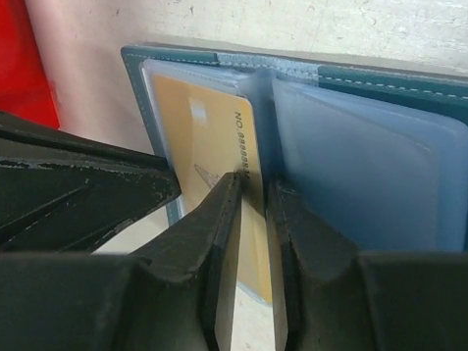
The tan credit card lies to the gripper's left.
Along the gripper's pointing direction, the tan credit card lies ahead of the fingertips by 2 cm.
